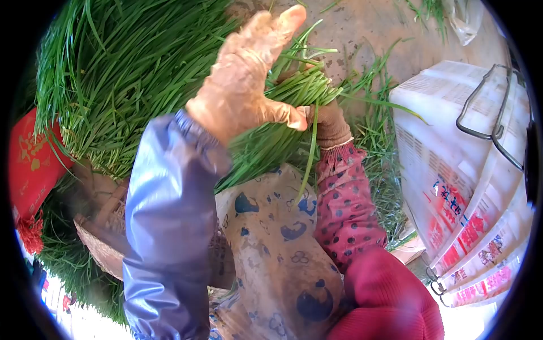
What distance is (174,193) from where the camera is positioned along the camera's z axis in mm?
123

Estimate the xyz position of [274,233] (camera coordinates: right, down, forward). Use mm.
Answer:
(1, 106, 260)

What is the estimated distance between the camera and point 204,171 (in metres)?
0.14

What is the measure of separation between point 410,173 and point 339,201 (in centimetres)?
36.5

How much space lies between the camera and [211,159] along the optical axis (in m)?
0.15

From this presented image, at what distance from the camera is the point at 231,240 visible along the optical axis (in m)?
0.23

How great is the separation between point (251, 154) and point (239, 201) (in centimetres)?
8.9

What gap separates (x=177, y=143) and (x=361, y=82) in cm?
42.8

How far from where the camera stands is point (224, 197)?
315 mm

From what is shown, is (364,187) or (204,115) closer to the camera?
(204,115)

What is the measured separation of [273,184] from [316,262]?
0.18m

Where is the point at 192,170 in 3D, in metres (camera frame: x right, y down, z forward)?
(-0.064, 0.003, 0.126)

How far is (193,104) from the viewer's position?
143mm

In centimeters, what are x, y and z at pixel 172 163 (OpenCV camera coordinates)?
(-7.7, -0.2, 11.7)

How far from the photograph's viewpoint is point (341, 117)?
0.24 m

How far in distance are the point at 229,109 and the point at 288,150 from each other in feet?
0.57

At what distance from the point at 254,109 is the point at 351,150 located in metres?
0.19

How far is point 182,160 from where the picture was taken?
11.8 centimetres

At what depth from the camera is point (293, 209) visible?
0.36 meters
